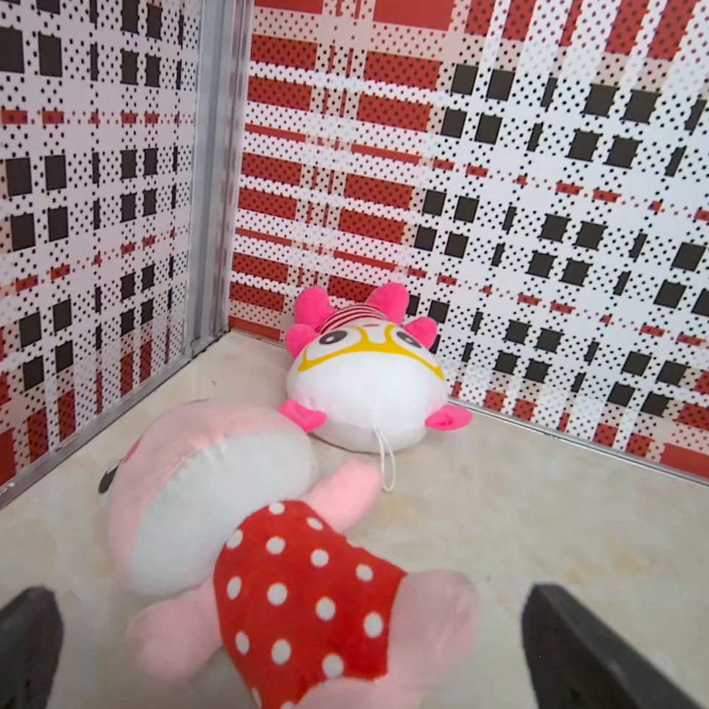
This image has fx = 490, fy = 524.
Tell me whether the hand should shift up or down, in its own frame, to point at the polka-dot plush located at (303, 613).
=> Down.
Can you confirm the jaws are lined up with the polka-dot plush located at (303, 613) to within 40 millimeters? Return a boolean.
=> False
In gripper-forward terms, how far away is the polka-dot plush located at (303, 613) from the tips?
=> 0.064 meters.
